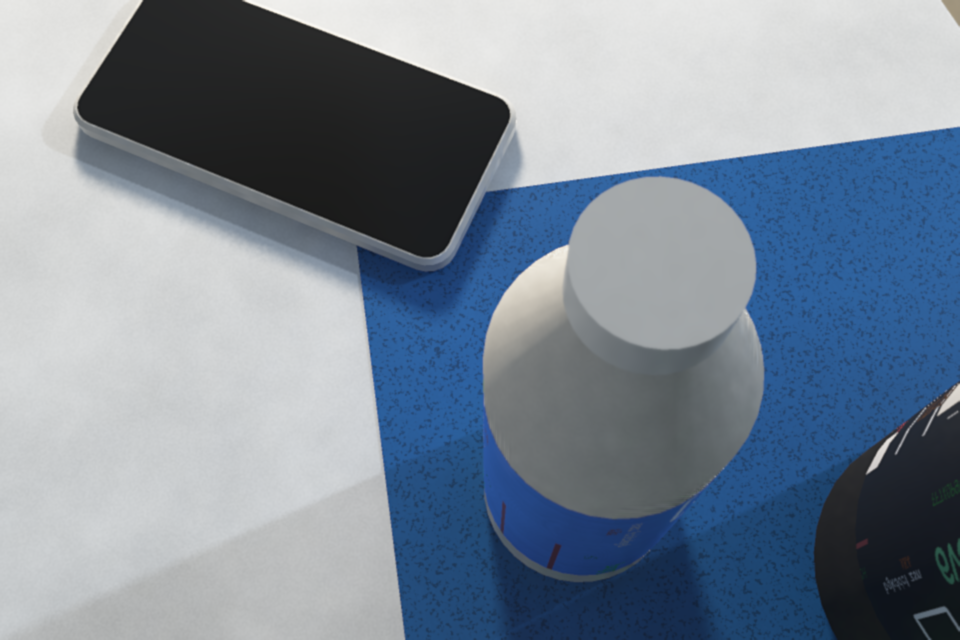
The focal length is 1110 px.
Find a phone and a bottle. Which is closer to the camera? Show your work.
Phone: pixel (301, 123), depth ≈ 37.3 cm
Bottle: pixel (619, 379), depth ≈ 19.1 cm
Depths: 19.1 < 37.3
Closer: bottle
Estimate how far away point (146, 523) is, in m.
0.335
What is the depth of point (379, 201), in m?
0.363
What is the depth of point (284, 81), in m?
0.379
